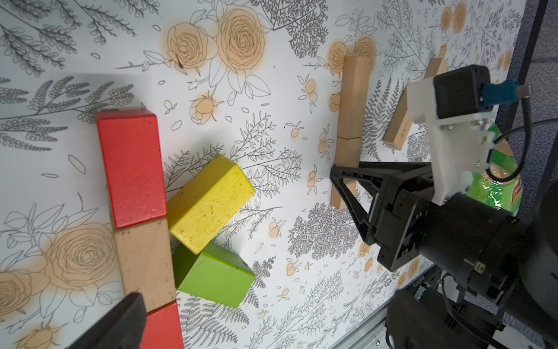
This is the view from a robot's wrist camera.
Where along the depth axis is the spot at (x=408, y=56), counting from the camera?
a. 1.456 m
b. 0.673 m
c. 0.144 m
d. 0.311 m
d
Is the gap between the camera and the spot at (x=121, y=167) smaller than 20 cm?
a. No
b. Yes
b
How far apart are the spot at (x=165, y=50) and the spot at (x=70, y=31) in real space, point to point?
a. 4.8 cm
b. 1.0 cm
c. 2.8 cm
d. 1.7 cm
a
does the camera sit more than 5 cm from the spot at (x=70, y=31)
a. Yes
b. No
a
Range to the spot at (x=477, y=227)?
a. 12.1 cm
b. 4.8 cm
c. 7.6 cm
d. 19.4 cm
d
